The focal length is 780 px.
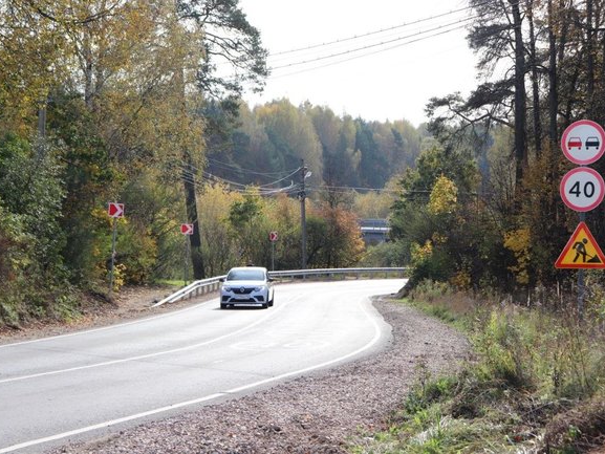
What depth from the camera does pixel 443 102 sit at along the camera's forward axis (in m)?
34.6

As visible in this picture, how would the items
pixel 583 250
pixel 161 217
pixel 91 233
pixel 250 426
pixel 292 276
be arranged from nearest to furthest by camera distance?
pixel 250 426 < pixel 583 250 < pixel 91 233 < pixel 161 217 < pixel 292 276

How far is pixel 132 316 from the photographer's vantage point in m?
25.9

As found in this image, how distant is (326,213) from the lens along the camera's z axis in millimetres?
70417

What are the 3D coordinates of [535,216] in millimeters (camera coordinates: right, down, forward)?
(7967, -359, 26723)

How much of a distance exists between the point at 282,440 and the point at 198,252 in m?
41.8

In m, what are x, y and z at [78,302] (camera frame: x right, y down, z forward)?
(-7.18, 2.42, 25.16)

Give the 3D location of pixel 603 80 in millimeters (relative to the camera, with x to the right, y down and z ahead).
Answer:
(9297, -4535, 24099)

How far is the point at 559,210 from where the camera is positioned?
89.1 feet

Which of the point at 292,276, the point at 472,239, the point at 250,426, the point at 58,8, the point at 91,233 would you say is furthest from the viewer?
the point at 292,276

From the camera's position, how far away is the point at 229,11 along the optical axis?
140 feet

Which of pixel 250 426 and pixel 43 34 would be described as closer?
pixel 250 426

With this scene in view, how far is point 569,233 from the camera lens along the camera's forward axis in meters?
25.9

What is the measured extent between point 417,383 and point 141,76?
23.4m

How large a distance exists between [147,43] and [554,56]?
15.2 meters

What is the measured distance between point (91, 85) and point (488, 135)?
16.7 metres

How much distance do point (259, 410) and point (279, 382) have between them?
118 inches

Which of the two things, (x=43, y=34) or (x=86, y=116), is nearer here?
(x=43, y=34)

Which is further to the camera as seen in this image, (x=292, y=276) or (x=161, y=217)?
(x=292, y=276)

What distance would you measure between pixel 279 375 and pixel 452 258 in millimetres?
21159

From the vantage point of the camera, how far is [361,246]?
72006 millimetres

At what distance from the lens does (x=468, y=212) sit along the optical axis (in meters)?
32.8

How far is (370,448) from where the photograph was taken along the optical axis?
6958 mm
